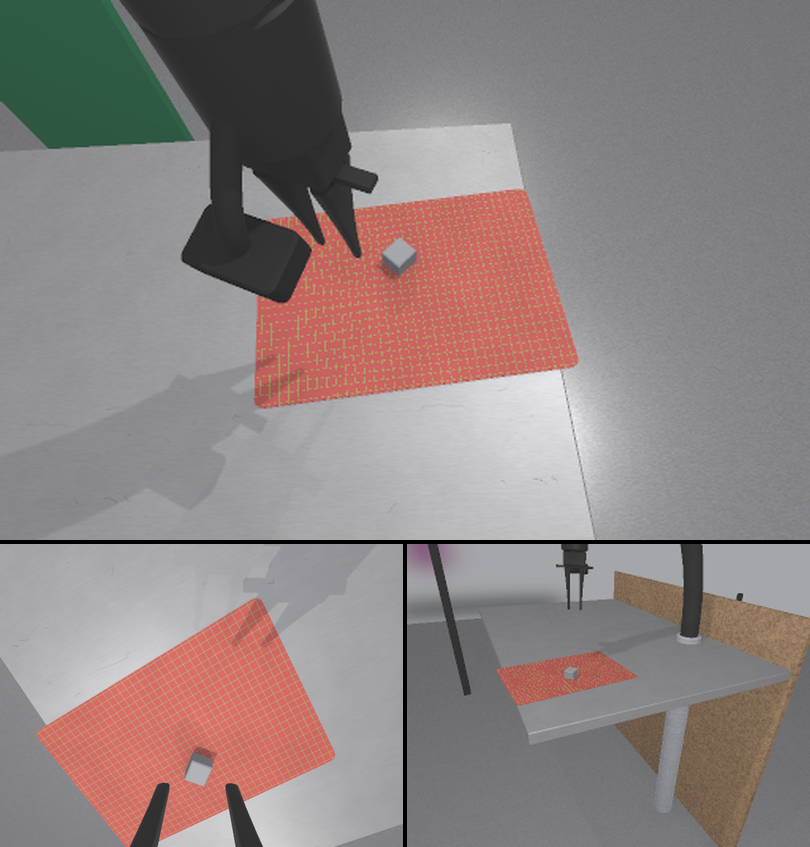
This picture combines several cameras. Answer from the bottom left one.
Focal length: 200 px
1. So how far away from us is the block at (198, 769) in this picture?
The block at (198, 769) has a depth from the camera of 248 mm.
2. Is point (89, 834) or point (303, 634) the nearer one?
Point (89, 834) and point (303, 634) differ in depth, and the closer of them is point (303, 634).
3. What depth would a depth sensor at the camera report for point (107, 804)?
The range from the camera to point (107, 804) is 289 mm.
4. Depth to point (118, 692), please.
Relative to the camera, point (118, 692) sits at a depth of 251 mm.
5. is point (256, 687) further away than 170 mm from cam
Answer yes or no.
yes
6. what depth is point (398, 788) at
The range from the camera to point (398, 788) is 276 mm.
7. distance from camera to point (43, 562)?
From the lens, point (43, 562) is about 221 mm away.
